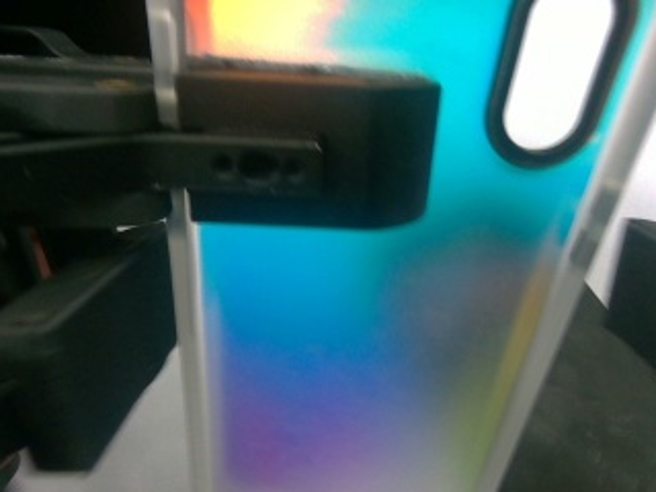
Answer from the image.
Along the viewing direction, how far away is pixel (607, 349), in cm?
15.6
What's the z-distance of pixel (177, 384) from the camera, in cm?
22.8
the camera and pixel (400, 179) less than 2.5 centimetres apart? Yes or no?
No
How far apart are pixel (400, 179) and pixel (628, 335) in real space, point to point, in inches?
2.5
